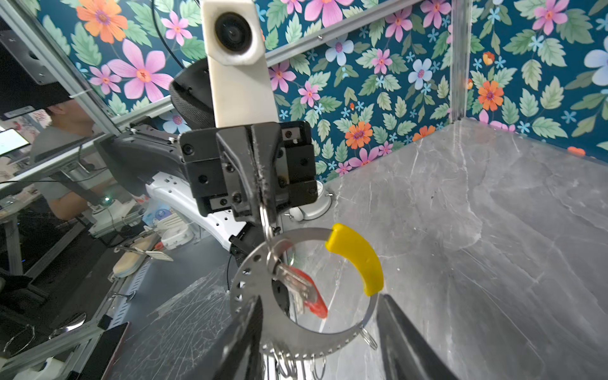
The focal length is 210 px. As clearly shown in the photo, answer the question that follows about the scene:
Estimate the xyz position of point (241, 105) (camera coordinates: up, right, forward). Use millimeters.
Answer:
(56, -59, 162)

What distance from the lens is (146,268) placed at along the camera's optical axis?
69.0cm

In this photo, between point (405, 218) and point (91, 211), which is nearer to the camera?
point (405, 218)

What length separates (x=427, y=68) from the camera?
2.349 feet

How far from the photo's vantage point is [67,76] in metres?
0.485

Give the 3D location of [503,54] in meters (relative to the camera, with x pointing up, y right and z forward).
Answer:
(0.335, 0.508, 0.591)

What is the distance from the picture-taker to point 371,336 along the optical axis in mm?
74

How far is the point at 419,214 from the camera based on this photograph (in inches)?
20.00

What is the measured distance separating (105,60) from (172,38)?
0.163 m

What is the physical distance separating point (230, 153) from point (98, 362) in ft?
2.235

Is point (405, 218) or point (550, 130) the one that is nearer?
point (405, 218)

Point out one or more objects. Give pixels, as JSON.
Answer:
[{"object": "red-tagged key", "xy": [306, 289]}, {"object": "keyring", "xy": [252, 282]}]

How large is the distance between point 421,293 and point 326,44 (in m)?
0.624

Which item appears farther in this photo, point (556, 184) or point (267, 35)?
point (267, 35)

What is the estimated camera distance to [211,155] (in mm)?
158

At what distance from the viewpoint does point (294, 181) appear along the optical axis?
188mm

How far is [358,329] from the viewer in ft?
0.405

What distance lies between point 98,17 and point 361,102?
68.4cm
